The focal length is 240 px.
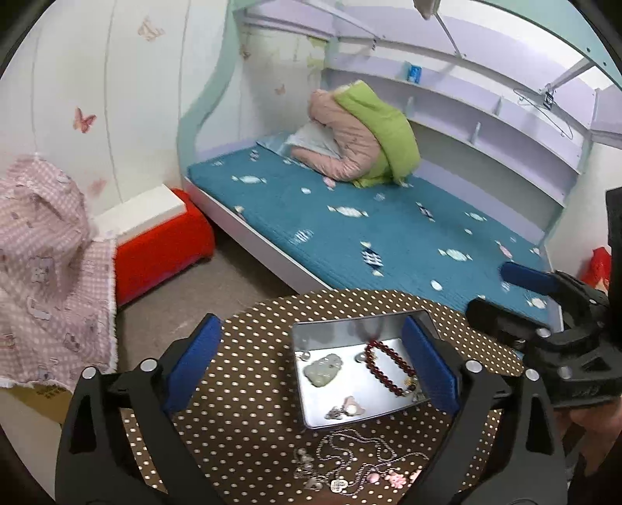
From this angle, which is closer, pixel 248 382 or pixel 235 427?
pixel 235 427

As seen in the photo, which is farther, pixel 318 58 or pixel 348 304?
pixel 318 58

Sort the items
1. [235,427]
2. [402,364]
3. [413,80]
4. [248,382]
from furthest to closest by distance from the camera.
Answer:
[413,80], [402,364], [248,382], [235,427]

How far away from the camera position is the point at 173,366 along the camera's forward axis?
67mm

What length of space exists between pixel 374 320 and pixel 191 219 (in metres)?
1.025

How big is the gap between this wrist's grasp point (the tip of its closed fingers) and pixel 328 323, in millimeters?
82

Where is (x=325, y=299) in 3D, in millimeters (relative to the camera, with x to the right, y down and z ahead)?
(18, 65, 306)

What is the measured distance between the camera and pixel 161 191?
103.2 centimetres

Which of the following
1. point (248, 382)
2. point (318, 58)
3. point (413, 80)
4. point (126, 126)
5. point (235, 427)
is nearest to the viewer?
point (235, 427)

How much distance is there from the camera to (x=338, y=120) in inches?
43.44

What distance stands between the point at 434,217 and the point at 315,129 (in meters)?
0.806

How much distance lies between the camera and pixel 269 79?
121.8 cm

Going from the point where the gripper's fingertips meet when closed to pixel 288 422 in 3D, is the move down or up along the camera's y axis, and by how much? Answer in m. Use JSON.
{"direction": "down", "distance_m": 0.131}

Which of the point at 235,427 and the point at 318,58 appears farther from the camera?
the point at 318,58

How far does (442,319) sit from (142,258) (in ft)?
3.606

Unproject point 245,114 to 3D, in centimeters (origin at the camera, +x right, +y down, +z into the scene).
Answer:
(-40.6, -83.5, 126.5)

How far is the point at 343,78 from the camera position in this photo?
4.693 feet

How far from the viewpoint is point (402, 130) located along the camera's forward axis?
3.641 feet

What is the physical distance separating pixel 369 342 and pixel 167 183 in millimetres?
1324

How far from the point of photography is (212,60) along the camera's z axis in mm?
881

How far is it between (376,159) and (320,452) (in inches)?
47.19

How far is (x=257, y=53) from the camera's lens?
1.028 meters

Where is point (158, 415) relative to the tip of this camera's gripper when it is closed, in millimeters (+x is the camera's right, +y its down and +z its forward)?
(-42, 11, -87)

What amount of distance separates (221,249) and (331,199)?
2.319ft

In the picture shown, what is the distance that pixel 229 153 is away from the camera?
132.6 centimetres

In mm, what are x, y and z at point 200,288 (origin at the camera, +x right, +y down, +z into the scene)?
(-559, 194, 1103)

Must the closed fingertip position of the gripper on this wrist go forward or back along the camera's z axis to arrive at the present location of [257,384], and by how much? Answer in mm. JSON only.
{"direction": "forward", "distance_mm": 81}
